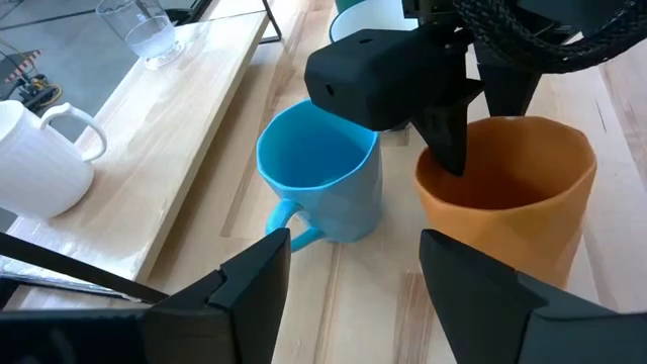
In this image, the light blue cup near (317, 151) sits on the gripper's left.
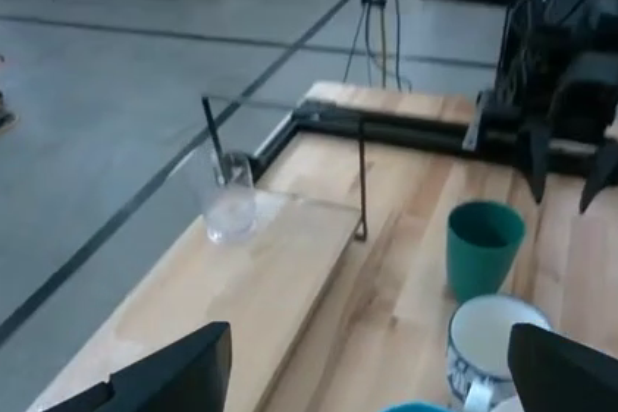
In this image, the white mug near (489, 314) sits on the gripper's right.
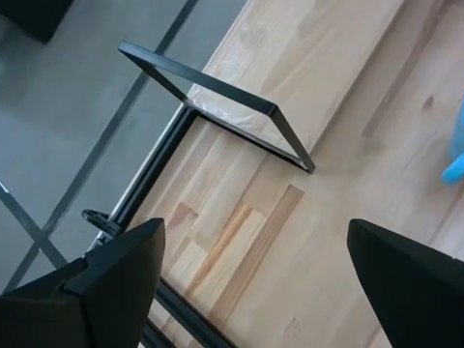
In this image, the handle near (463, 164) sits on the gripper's right.
